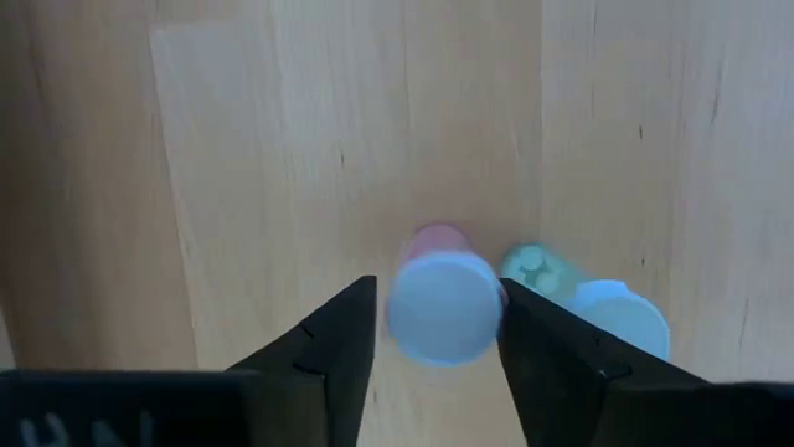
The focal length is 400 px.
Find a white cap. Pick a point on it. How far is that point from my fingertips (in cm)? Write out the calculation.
Where the fingertips would meet: pixel (437, 297), depth ≈ 11.0 cm
White cap: pixel (444, 298), depth ≈ 9.0 cm
Ahead = object depth - fingertip depth = 9.0 - 11.0 = -2.0 cm
Right of the fingertips ≈ 0.0 cm
Down from the fingertips ≈ -0.3 cm
Straight-line distance = √(ahead² + right² + down²) = √((-2.0)² + 0.0² + (-0.3)²) = 2.0 cm
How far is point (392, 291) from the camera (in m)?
0.092
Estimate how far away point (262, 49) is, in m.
0.143
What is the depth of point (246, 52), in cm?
14.3
